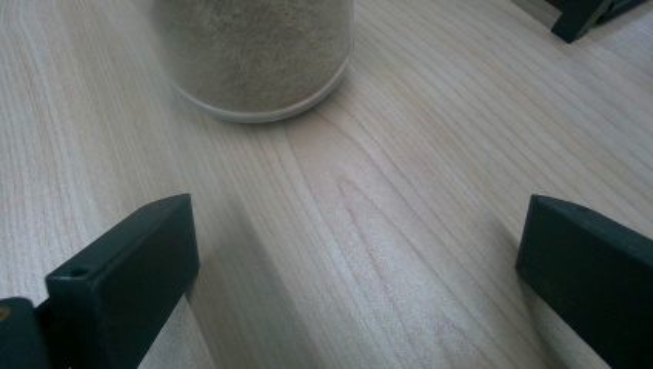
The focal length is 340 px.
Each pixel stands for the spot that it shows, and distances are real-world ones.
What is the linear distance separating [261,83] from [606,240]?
11.4cm

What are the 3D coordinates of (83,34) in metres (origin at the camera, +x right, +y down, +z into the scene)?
(-0.132, -0.082, 0.181)

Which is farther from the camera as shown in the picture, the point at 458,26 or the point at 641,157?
the point at 458,26

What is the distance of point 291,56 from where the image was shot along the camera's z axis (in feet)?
0.40

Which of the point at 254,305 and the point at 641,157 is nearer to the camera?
the point at 254,305

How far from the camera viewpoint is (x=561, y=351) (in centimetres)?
10.0

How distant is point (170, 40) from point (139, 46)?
76mm

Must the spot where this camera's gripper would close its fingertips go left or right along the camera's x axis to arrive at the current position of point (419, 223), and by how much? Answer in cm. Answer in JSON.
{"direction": "right", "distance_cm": 2.7}

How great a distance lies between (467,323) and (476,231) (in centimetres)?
3.4

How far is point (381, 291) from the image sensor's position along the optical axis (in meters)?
0.12

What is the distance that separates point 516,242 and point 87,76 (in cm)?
21.0

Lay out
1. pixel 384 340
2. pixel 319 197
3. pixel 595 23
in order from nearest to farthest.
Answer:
pixel 384 340
pixel 319 197
pixel 595 23

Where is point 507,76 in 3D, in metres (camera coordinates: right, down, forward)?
(0.090, -0.054, 0.165)

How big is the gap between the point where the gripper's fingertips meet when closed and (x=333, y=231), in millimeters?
20

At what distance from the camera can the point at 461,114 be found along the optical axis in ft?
0.50

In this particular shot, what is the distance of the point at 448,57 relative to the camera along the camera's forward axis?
0.17m

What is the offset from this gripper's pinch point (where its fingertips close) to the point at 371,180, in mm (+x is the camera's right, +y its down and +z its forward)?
(10, -8, 25)

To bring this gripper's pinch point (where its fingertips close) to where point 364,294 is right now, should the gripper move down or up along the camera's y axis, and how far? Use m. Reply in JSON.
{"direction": "down", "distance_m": 0.032}

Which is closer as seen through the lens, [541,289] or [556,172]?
[541,289]

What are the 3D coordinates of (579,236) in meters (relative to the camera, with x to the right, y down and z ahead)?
(0.056, 0.011, 0.073)

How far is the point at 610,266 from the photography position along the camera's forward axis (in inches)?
2.62

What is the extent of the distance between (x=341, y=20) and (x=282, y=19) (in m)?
0.03

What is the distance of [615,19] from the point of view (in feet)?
0.60

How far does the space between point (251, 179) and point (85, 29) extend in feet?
0.45

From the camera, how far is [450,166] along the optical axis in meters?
0.14

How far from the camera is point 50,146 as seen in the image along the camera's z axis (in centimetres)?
14.6

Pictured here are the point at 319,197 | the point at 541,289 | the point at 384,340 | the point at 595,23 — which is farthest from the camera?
the point at 595,23
